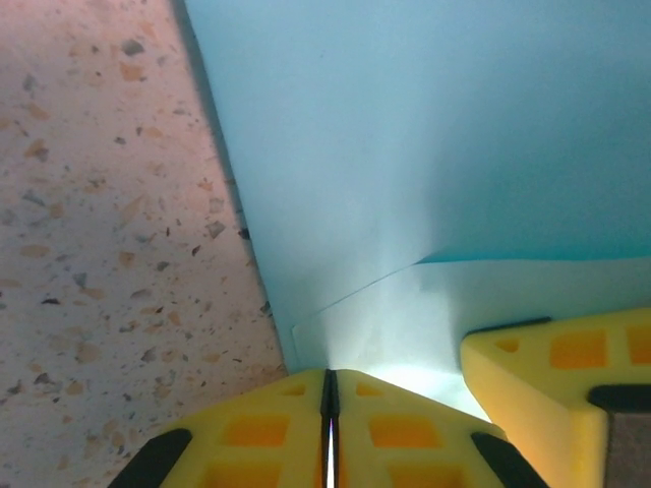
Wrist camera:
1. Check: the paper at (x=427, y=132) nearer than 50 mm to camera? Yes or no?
no
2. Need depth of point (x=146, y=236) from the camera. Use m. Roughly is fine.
~0.07 m
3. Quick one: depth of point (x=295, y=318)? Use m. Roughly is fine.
~0.09 m
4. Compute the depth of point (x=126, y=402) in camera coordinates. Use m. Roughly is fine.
~0.07 m
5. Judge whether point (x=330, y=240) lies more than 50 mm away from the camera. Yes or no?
yes
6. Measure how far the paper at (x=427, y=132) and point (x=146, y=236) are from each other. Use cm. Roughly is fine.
~6 cm
